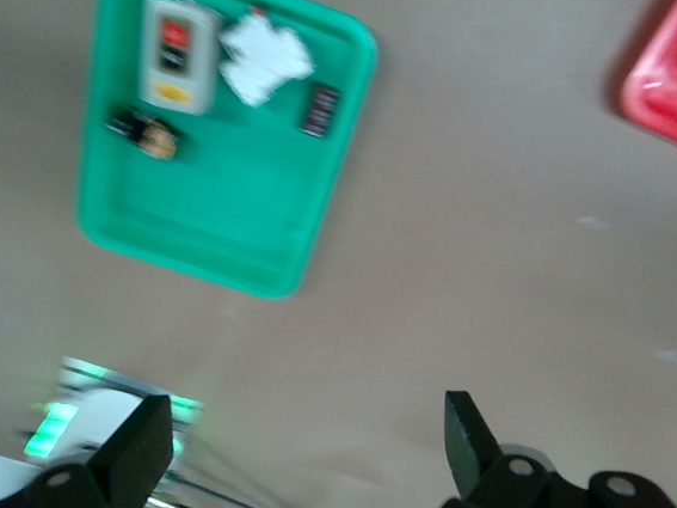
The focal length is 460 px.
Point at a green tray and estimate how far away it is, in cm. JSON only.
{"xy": [226, 214], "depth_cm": 55.0}
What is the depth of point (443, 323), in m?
0.604
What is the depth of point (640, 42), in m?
0.451
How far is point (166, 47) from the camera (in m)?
0.425
